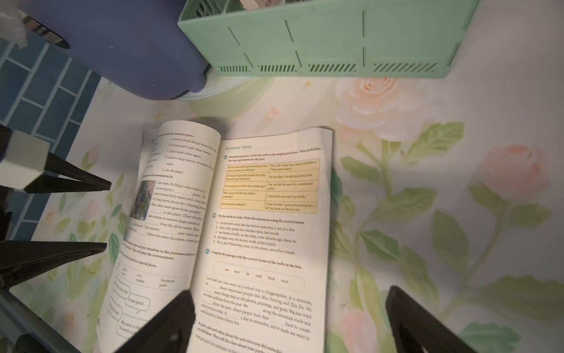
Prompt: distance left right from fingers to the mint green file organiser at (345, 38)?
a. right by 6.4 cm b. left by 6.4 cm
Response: a

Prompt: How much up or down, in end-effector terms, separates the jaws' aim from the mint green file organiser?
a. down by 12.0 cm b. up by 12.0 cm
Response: b

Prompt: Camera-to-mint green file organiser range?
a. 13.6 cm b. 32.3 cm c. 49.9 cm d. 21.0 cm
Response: d

